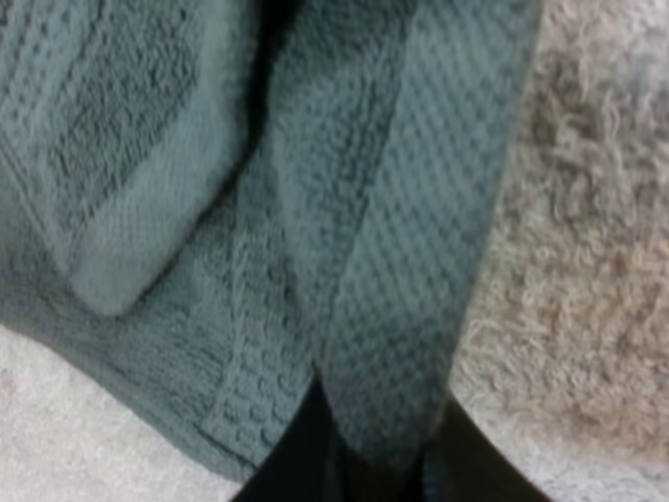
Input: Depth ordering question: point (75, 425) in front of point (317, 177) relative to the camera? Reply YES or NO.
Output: NO
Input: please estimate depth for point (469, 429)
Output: Roughly 77 mm from the viewpoint.
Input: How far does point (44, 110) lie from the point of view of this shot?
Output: Somewhere near 142 mm.
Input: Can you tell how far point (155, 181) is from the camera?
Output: 137 mm.
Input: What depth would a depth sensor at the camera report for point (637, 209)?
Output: 116 mm, roughly.
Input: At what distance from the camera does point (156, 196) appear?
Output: 139 mm or so.
